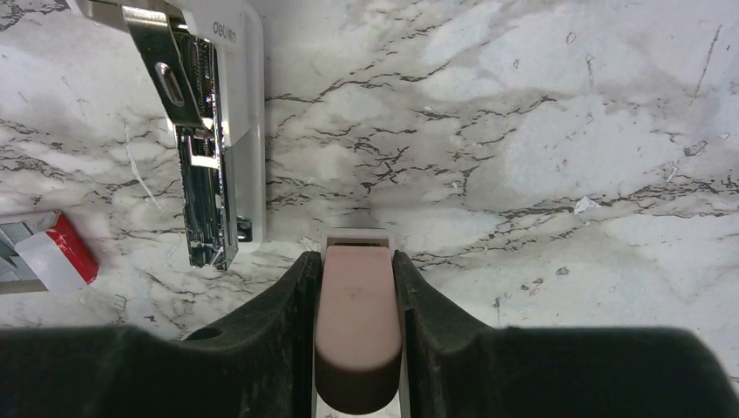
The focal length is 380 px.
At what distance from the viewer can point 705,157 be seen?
147 millimetres

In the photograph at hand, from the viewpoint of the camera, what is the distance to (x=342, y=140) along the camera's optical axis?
0.152m

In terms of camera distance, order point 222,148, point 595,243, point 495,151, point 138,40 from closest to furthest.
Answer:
point 138,40
point 222,148
point 495,151
point 595,243

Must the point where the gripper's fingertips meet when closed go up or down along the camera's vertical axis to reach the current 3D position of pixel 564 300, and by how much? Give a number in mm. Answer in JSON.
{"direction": "down", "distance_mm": 27}

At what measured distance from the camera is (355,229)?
0.554 ft

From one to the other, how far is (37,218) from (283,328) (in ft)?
0.593

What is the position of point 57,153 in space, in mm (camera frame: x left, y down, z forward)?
(137, -25, 163)

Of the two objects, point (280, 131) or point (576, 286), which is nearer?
point (280, 131)

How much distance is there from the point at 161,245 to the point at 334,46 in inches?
5.11

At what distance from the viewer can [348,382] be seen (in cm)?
9.7

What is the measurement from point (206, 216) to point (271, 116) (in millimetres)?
46

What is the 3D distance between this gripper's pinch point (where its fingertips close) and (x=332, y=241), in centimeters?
2.0

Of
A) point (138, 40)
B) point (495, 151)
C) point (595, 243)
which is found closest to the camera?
point (138, 40)

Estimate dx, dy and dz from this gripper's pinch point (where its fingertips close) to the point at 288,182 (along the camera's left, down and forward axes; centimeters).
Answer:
(3.1, -3.1, 1.5)

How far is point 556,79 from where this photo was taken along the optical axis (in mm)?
135

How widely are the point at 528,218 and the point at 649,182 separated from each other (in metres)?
0.049

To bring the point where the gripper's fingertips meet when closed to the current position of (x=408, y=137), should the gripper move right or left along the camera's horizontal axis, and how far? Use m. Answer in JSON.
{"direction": "right", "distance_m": 0.020}

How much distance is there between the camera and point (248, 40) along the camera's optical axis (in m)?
0.122

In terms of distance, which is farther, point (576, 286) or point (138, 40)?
point (576, 286)

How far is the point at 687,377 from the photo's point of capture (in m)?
0.031

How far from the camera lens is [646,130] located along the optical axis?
5.62 inches

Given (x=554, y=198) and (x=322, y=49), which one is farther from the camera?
(x=554, y=198)

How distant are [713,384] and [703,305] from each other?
0.211 metres

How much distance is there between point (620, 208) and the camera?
16.1 centimetres

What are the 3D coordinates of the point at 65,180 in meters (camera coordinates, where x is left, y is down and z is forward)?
(0.139, -0.014, 0.170)

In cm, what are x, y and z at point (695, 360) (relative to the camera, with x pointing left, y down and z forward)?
(-2.8, 1.3, 3.2)
